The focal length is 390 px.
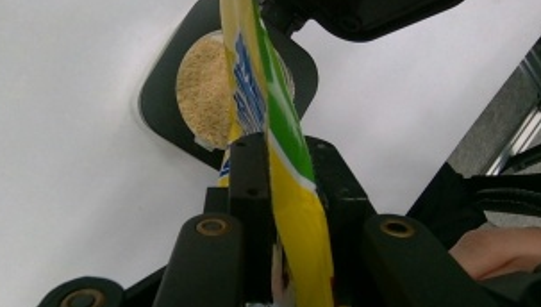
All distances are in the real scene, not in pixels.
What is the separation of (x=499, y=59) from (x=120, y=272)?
36.3 cm

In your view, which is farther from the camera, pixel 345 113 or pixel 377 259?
pixel 345 113

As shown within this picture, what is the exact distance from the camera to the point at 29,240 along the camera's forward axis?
227mm

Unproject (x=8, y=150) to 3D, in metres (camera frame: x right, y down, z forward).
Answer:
(-0.156, -0.002, 0.217)

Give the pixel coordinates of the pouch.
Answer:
(282, 154)

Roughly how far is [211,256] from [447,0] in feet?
0.421

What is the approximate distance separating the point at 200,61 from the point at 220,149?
4.1cm

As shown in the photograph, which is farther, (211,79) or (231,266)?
(211,79)

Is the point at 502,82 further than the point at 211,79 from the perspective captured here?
Yes

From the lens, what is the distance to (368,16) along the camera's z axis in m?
0.170

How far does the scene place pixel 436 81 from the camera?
0.338 meters

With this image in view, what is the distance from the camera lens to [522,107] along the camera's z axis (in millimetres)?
1408

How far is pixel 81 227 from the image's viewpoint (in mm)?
238

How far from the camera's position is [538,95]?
1.429 metres

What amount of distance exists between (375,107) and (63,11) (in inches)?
9.16

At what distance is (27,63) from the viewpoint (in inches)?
8.54

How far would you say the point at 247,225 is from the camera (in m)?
0.081

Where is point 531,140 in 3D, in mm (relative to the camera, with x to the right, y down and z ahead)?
(921, -47, 1443)
